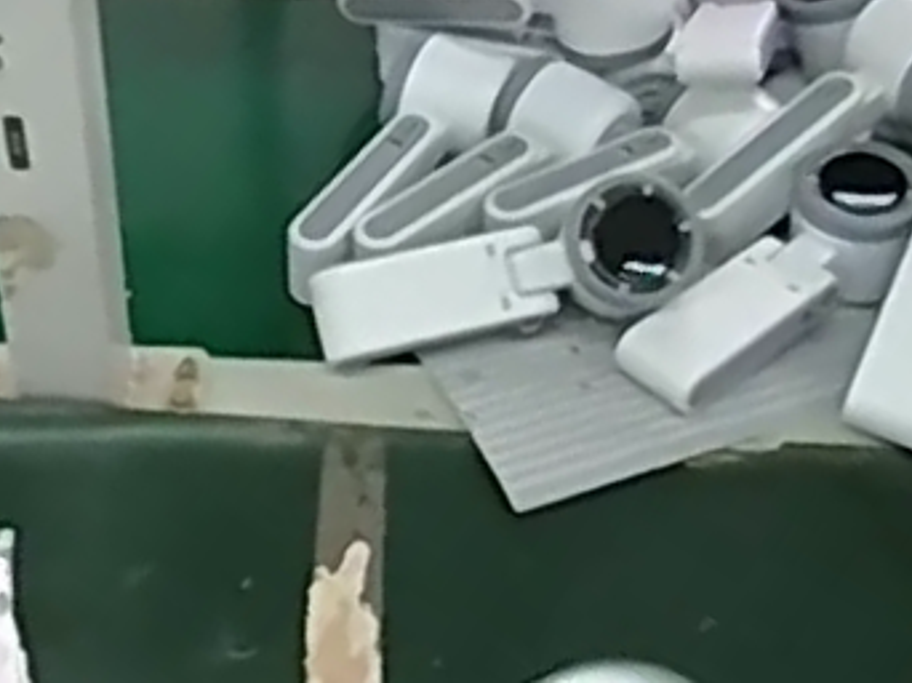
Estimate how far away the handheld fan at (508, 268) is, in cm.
67.5
